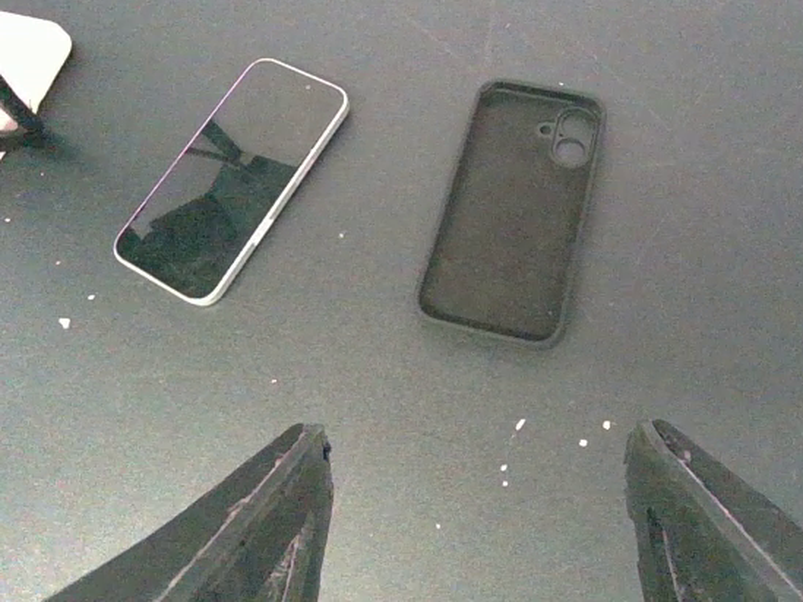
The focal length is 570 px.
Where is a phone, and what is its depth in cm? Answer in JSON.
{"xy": [212, 206], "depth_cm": 31.8}
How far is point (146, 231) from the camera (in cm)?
31.5
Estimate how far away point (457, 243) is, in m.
0.30
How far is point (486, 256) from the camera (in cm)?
29.9
